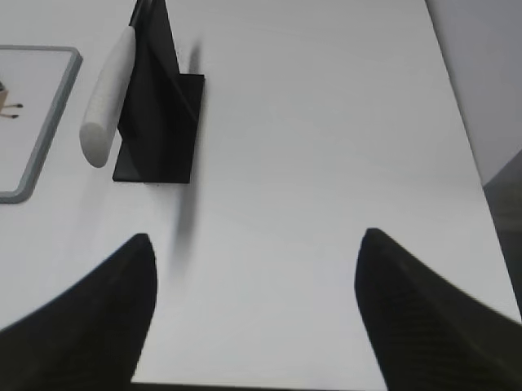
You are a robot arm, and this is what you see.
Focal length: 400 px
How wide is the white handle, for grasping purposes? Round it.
Just about 2 cm.

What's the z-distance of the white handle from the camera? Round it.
The depth is 29 cm.

